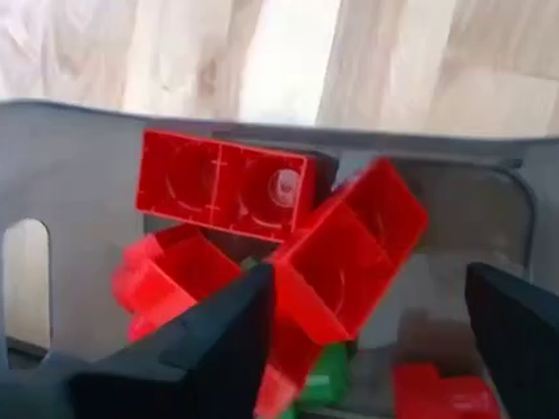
Question: At what distance from the camera does the tilted red block seen at (343, 259) appear?
1. 5.2 cm
2. 13.1 cm
3. 8.2 cm
Answer: 2

Question: At what distance from the camera does the surface at (258, 171) appear?
1. 23.8 cm
2. 15.8 cm
Answer: 2

Question: At what distance from the camera does the grey bin seen at (61, 141) appear?
1. 36.7 cm
2. 17.0 cm
3. 7.9 cm
Answer: 2

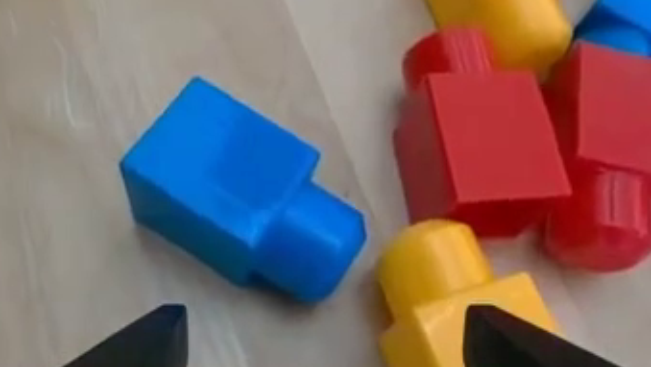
Question: At what distance from the camera does the blue single-stud brick seen at (239, 187) appear?
1. 14.5 cm
2. 27.9 cm
3. 53.5 cm
4. 7.6 cm
Answer: 1

Question: At what distance from the camera does the surface at (281, 8) appear?
1. 31.0 cm
2. 21.0 cm
Answer: 2

Question: At what distance from the camera does the surface at (304, 202) appear?
1. 25.1 cm
2. 15.0 cm
3. 42.2 cm
Answer: 2

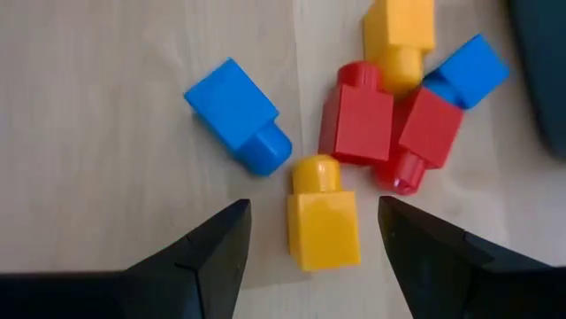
Question: At what distance from the camera does the yellow block seen at (323, 217) appear?
1. 26.5 cm
2. 14.2 cm
Answer: 2

Question: At what distance from the camera does the surface at (173, 130) appear?
1. 5.0 cm
2. 29.6 cm
3. 9.1 cm
4. 16.4 cm
Answer: 4

Question: At what distance from the camera does the surface at (533, 49) appear?
1. 19.9 cm
2. 37.8 cm
Answer: 1

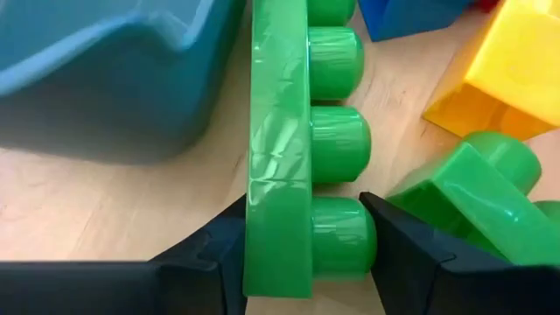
Question: At what distance from the camera does the flat underside seen at (254, 249) appear?
1. 13.2 cm
2. 4.4 cm
3. 7.6 cm
4. 23.0 cm
Answer: 3

Question: At what distance from the camera does the end stud seen at (351, 232) appear?
1. 3.7 cm
2. 7.9 cm
Answer: 2

Question: At what distance from the camera does the long green block seen at (280, 150) appear?
1. 4.4 cm
2. 8.2 cm
Answer: 2

